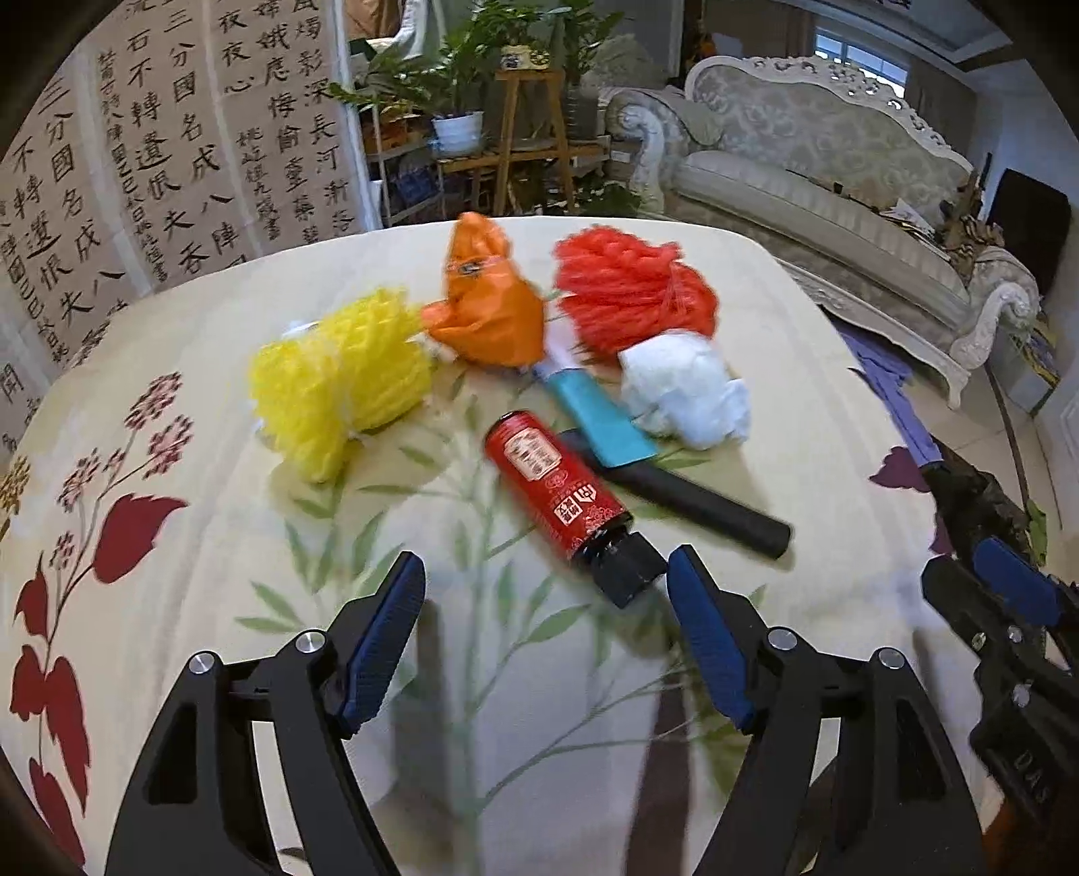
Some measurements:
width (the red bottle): 22 millimetres
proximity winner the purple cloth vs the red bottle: the red bottle
